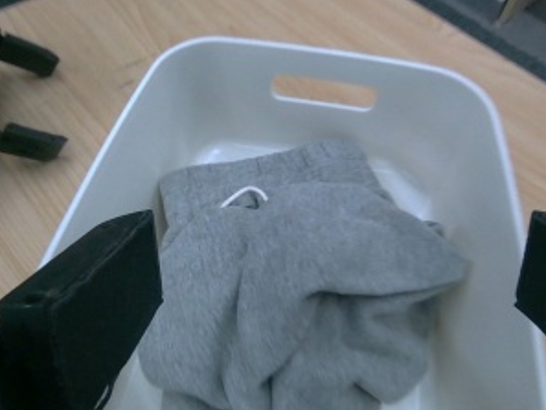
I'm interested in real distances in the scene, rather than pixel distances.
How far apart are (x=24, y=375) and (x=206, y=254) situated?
0.559 feet

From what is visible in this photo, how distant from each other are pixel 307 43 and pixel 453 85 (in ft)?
0.634

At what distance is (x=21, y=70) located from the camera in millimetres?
371

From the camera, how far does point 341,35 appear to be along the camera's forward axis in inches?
15.48

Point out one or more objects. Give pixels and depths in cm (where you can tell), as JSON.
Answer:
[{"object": "slot handle", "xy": [326, 92], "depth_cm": 35.4}, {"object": "grey cloth", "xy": [302, 284]}]

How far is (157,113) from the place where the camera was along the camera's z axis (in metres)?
0.247

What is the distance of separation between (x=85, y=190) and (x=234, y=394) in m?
0.123

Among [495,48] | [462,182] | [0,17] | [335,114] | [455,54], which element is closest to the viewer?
[462,182]

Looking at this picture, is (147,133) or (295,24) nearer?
(147,133)

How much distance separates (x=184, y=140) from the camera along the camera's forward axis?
29.3 centimetres

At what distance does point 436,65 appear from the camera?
1.219 ft

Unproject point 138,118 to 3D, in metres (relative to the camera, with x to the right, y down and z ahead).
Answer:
(-0.074, -0.048, 0.229)

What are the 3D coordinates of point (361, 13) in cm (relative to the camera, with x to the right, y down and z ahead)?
(9.4, -20.2, 41.2)

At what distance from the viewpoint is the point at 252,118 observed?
0.304 meters

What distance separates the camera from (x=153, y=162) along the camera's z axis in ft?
0.841

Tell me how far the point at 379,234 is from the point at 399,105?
9.7 centimetres

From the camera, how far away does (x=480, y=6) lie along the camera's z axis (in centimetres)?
136.3

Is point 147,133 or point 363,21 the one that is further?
point 363,21
